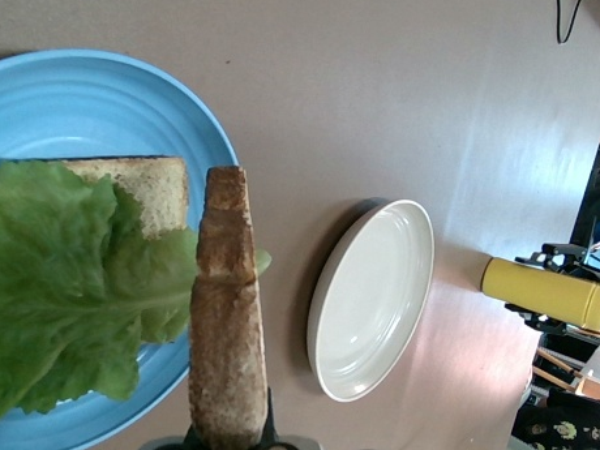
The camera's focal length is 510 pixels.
Q1. is there a ruffled lettuce leaf here
Reply YES or NO.
A1. YES.

Q2. Point to a blue plate, then give the depth in centimeters.
A2. [46, 78], 21.0 cm

Q3. For this image, determine the depth of the surface at [290, 427]. Answer in centimeters.
A3. 47.1 cm.

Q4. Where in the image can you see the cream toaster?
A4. Not found.

Q5. Which is the more distant of the surface at [517, 348] and the surface at [455, 294]?
A5. The surface at [517, 348].

Q6. Depth reading at the bread slice located at [155, 184]? Answer in centimeters.
A6. 26.4 cm.

Q7. Locate a cream-white plate with one point.
A7. [371, 300]

